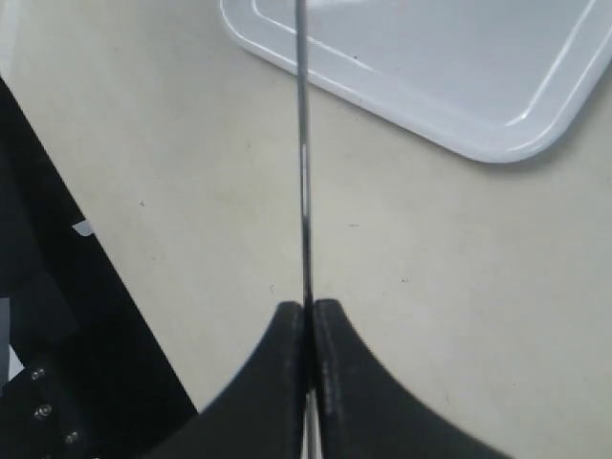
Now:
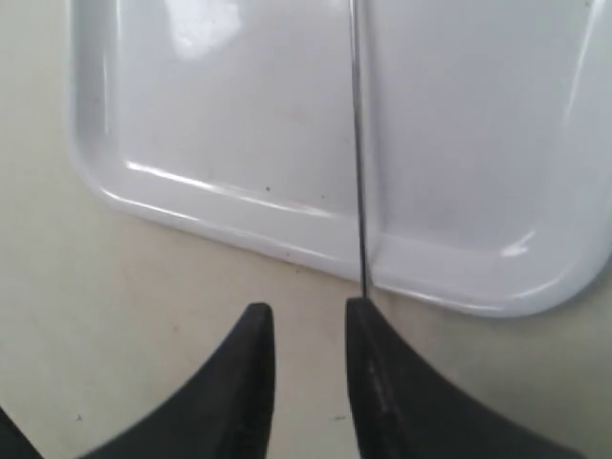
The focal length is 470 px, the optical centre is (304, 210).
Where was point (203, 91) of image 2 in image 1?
out of view
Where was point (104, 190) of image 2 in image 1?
[233, 27]
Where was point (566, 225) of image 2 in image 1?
[547, 111]
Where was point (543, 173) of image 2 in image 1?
[544, 78]
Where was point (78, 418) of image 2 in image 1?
[141, 204]
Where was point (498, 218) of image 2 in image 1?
[508, 102]
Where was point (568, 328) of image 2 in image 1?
[526, 181]
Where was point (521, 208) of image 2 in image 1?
[523, 98]
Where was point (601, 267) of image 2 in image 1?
[559, 145]
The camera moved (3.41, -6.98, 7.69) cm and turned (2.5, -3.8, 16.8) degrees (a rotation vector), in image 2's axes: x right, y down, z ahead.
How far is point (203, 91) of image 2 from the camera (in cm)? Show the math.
Same point in image 1: out of view, so can't triangulate
Depth by eye ≈ 17.5 cm
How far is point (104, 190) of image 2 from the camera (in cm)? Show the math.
Same point in image 1: (233, 27)
Lens distortion: small
With the camera's turn undone = (233, 27) rotated by (-2.5, 3.8, -16.8) degrees = (220, 75)
Parallax in x = 220 - 104 = 116 px
Pixels from centre = 220 - 304 = -84 px
Depth = (focal length × move right - pixels from centre × move ahead) / parallax = (470 × 3.41 - (-84) × 7.69) / 116 = (1602.7 - (-645.96)) / 116 = 2248.66 / 116 = 19.4 cm
